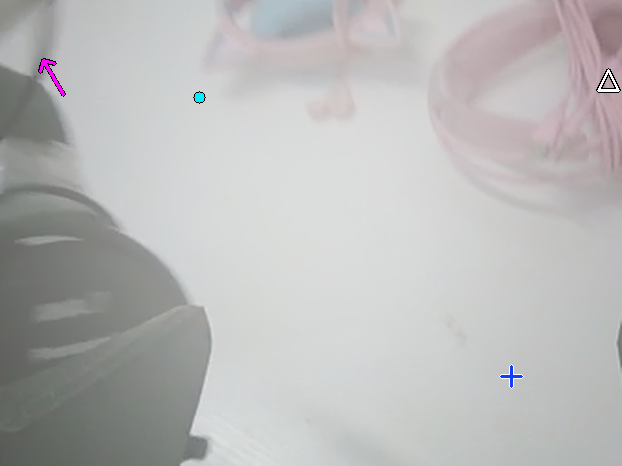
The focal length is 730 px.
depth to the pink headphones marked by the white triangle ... 46.2 cm
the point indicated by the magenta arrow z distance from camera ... 65.0 cm
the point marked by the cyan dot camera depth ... 66.2 cm
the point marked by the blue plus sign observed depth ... 46.2 cm
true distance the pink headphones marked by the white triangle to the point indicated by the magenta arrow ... 46.0 cm
